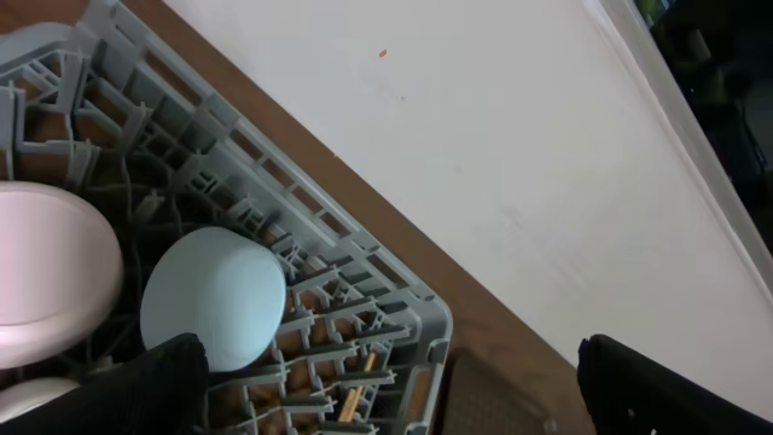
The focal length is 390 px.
<question>How deep is the dish rack located at (122, 132) relative to the fingertips, in the gripper's pointing direction in inches?</question>
<answer>10.6 inches</answer>
<question>Is the dish rack located at (122, 132) positioned to the left or right of the gripper in this frame?</question>
<answer>left</answer>
